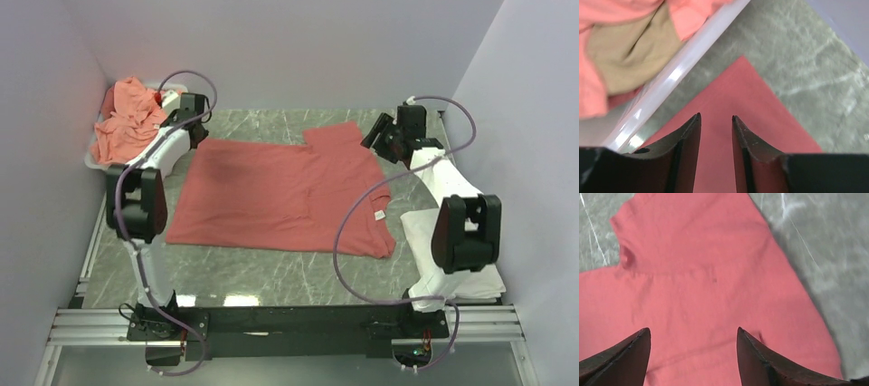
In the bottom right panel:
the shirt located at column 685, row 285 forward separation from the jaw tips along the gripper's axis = 13.7 centimetres
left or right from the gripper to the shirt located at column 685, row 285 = Left
